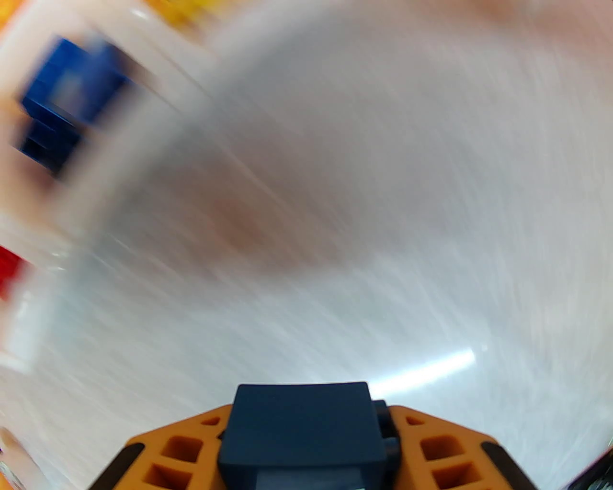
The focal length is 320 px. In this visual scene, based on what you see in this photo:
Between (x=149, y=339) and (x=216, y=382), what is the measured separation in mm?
50

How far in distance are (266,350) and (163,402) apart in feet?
0.280

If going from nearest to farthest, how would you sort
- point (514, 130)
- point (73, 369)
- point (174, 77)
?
point (174, 77)
point (514, 130)
point (73, 369)

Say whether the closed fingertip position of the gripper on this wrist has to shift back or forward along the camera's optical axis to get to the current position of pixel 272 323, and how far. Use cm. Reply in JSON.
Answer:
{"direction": "forward", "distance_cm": 8.1}

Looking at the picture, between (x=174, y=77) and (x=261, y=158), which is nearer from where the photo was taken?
(x=174, y=77)

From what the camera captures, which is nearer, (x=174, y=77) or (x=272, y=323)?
(x=174, y=77)

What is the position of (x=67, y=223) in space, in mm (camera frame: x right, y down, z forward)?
(-128, -18, 135)

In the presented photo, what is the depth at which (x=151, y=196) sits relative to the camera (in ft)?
0.555

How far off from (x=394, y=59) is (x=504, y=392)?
0.226 metres

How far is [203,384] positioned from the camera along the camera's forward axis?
17.8 cm

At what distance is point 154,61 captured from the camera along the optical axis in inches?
4.45

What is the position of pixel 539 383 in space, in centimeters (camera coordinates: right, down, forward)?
(17.3, 9.3, 17.1)

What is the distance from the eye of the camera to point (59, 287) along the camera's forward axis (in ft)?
0.582

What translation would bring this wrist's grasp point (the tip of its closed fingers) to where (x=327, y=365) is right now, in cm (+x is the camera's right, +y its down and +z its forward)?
(1.8, 1.6, 8.2)

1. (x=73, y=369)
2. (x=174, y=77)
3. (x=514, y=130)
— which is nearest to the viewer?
(x=174, y=77)

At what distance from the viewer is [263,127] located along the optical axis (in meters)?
0.163

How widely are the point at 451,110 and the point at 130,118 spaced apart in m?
0.194

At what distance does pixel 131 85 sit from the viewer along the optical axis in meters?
0.161

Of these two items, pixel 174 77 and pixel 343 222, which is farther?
pixel 343 222

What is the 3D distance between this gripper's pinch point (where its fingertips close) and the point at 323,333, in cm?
8.2

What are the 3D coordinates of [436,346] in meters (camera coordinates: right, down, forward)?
(0.076, 0.053, 0.171)

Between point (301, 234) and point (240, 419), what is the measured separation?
0.112 metres

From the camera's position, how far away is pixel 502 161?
0.522 ft

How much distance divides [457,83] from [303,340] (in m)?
0.178

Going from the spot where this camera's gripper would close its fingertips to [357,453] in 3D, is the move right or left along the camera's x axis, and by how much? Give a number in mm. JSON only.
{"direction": "right", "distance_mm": 16}

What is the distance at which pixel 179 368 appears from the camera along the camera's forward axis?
0.585ft

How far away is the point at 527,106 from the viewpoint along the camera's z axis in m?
0.154
